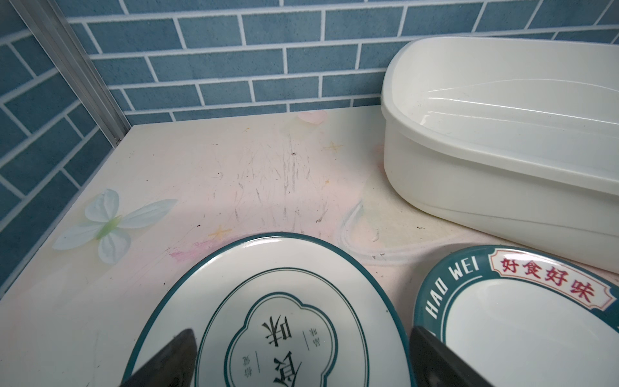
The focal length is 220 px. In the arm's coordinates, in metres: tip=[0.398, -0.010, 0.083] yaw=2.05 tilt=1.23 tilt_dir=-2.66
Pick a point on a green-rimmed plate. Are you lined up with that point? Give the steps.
Green-rimmed plate: pixel (291, 316)
Spot straight below the gripper: (301, 371)
Gap right in the image ≈ -0.007 m
Gap up in the image ≈ 0.033 m
Image right, in the arm's axes = (cos(yaw), sin(yaw)) = (cos(2.05), sin(2.05)) = (-0.461, 0.887)
Image up, in the arm's axes = (-sin(yaw), cos(yaw)) = (-0.887, -0.461)
Move = gap right × image right + gap up × image up = -0.007 × (-0.461, 0.887) + 0.033 × (-0.887, -0.461) = (-0.026, -0.021) m
Target = tip + move = (0.398, -0.010) + (-0.026, -0.021) = (0.372, -0.031) m
Distance to move = √((-0.026)² + (-0.021)²) = 0.033 m
Lined up (within 0.02 m)? 0.033 ≥ 0.02, so no
